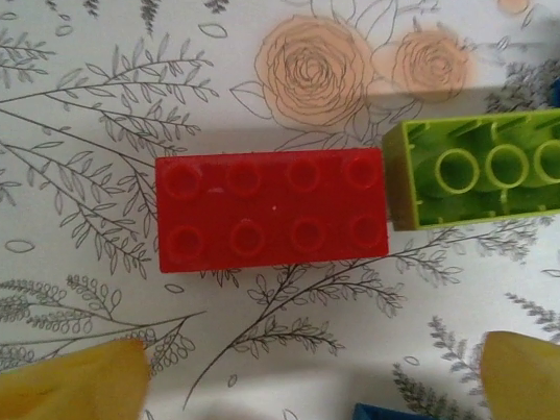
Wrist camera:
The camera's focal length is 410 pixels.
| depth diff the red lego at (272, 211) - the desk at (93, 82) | -21 mm |
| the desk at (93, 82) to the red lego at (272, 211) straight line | 73 mm |
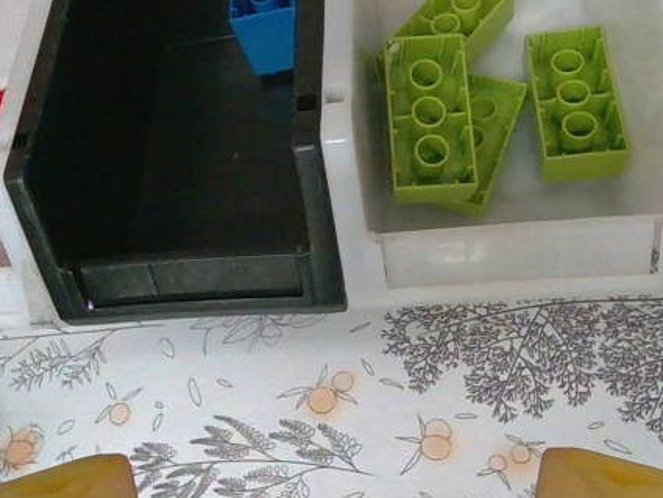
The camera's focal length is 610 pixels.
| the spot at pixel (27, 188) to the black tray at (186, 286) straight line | 69 mm |
